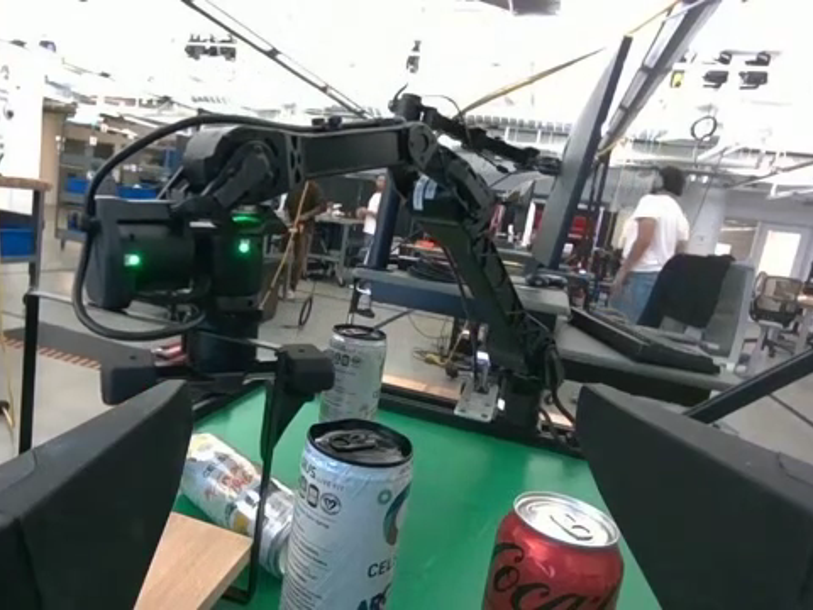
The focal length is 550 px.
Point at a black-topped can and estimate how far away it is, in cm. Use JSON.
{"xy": [356, 456], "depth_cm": 26.1}
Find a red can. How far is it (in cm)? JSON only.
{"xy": [556, 561], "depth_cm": 27.5}
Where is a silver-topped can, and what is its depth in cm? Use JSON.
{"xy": [356, 346], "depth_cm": 52.1}
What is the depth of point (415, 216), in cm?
58.2
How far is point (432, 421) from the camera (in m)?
0.767
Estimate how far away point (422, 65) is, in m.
4.674
